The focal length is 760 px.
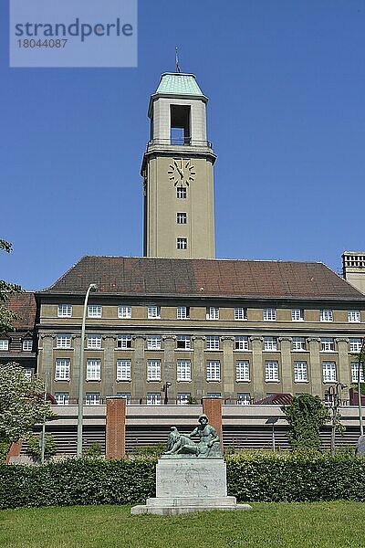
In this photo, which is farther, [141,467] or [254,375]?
[254,375]

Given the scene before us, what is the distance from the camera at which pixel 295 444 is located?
1982 inches

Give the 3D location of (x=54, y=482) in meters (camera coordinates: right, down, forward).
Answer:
(-4.52, 7.35, 26.70)

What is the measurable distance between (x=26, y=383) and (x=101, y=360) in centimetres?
2243

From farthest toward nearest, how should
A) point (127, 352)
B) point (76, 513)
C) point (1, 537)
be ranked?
point (127, 352) > point (76, 513) > point (1, 537)

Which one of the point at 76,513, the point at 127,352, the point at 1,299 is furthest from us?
the point at 127,352

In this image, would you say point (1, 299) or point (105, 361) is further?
point (105, 361)

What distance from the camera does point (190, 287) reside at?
73688 millimetres

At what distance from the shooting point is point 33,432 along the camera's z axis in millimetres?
48625

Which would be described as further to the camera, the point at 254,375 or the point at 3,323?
the point at 254,375

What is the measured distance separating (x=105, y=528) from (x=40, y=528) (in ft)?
6.58

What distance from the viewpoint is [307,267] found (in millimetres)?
78688

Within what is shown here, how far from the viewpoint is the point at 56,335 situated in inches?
2721

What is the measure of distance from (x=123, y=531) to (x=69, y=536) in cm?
150

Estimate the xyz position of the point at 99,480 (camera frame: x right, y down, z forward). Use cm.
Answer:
(-293, 732, 2684)

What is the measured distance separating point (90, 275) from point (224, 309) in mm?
13247

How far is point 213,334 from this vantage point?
7106cm

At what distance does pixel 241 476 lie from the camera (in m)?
26.8

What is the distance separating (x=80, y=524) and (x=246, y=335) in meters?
49.8

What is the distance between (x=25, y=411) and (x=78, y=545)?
27053 millimetres

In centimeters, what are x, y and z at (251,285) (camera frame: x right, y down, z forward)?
(678, 112, 7462)

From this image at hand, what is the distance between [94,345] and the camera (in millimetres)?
69500

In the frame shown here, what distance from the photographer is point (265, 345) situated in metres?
71.2
